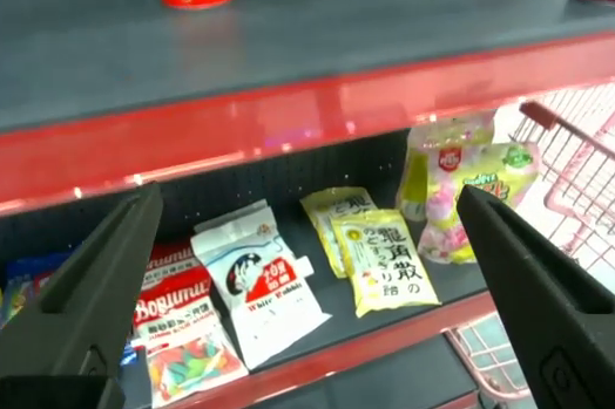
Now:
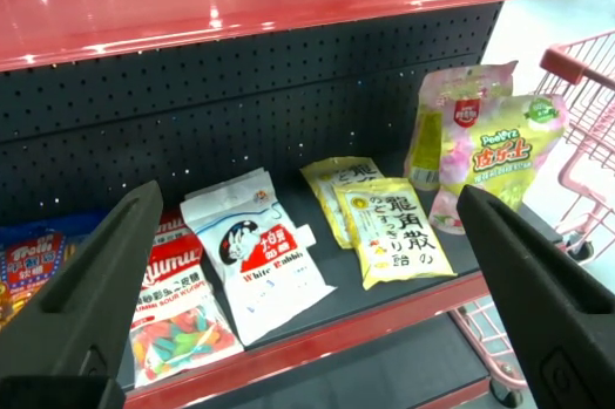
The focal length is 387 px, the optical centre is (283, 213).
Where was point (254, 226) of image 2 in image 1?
[257, 259]
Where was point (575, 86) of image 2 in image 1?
[549, 131]
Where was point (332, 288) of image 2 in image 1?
[328, 316]
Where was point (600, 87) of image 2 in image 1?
[570, 134]
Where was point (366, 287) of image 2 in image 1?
[359, 315]
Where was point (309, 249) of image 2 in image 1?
[307, 278]
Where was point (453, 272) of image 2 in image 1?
[438, 301]
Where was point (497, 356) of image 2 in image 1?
[485, 371]
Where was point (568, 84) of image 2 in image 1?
[543, 130]
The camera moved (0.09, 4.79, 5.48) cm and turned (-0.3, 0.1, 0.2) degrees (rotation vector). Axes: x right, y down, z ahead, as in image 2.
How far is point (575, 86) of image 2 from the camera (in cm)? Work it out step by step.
Same point in image 1: (549, 131)
Lens distortion: small
With the camera's turn undone = (549, 131) rotated by (0.3, -0.1, -0.2) degrees = (548, 128)
Shift in y = 128 - 86 = 42 px
Pixels from centre = 128 - 213 = -85 px
Depth = (focal length * move down - pixels from centre * move ahead) / shift = (387 * 4.79 - (-85) * 5.48) / 42 = (1853.73 - (-465.8)) / 42 = 2319.53 / 42 = 55.2 cm
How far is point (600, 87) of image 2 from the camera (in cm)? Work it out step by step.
Same point in image 1: (570, 134)
Lens distortion: small
With the camera's turn undone = (570, 134) rotated by (0.3, -0.1, -0.2) degrees = (569, 131)
Shift in y = 131 - 87 = 44 px
Pixels from centre = 131 - 213 = -82 px
Depth = (focal length * move down - pixels from centre * move ahead) / shift = (387 * 4.79 - (-82) * 5.48) / 44 = (1853.73 - (-449.36)) / 44 = 2303.09 / 44 = 52.3 cm
